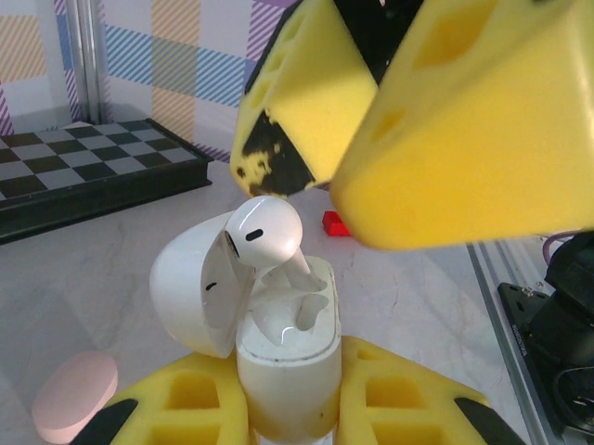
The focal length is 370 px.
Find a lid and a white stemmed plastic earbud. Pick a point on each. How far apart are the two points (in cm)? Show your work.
Lid: pixel (200, 286), depth: about 6.0 cm
White stemmed plastic earbud: pixel (263, 231), depth: about 7.5 cm
Gap across the image: about 1.3 cm
Depth gap = 7.5 - 6.0 = 1.5 cm
Total distance = sqrt(gap across the image^2 + depth gap^2) = sqrt(1.3^2 + 1.5^2) = 2.0 cm
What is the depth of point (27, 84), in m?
0.577
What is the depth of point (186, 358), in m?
0.073
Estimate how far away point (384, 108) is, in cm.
5.4
